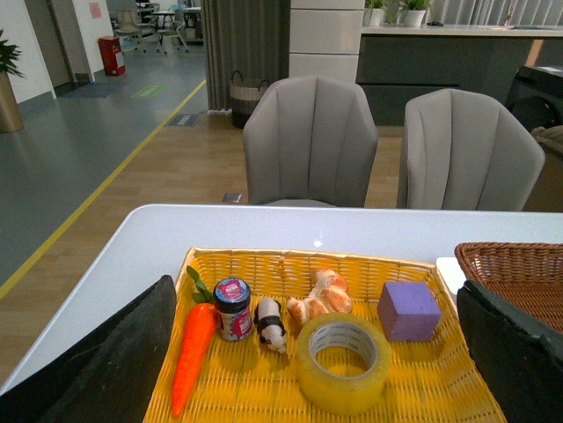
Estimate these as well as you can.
Query: If a cloth is pulled across the picture starting from the left edge, which gets covered first: the orange carrot or the tape? Answer in JSON.
Result: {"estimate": "the orange carrot"}
Query: Suppose the tape is dragged straight away from the orange carrot. Which way does it move in the camera's view, left or right? Answer in JSON.
Result: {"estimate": "right"}
Query: Reading the photo as a north-up map, which of the tape or the orange carrot would you reach first when walking in from its southern edge? Answer in JSON.
Result: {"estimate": "the tape"}
